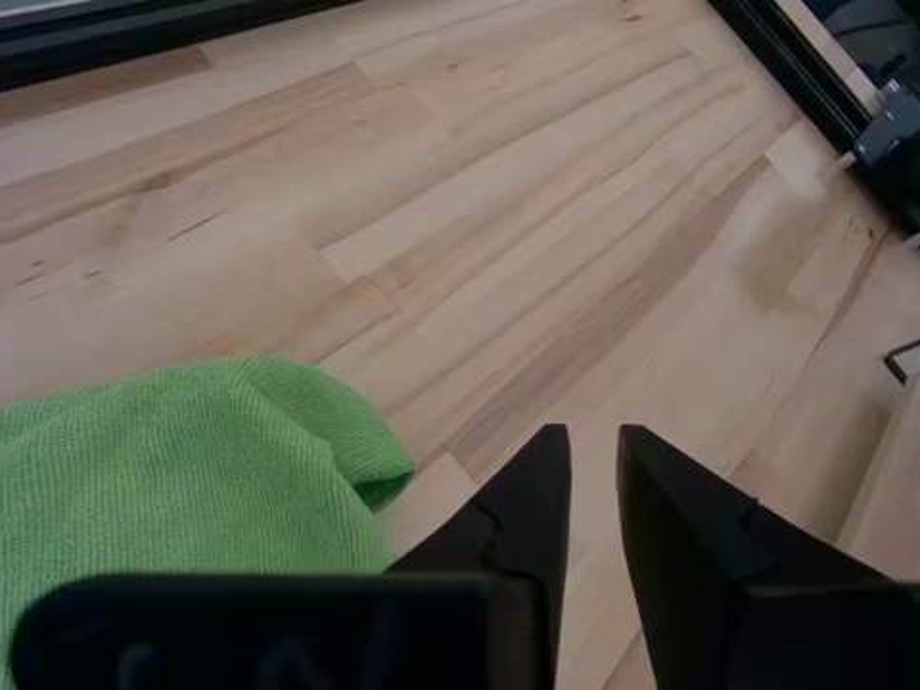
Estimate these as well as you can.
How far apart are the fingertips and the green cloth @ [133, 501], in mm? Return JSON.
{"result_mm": 181}
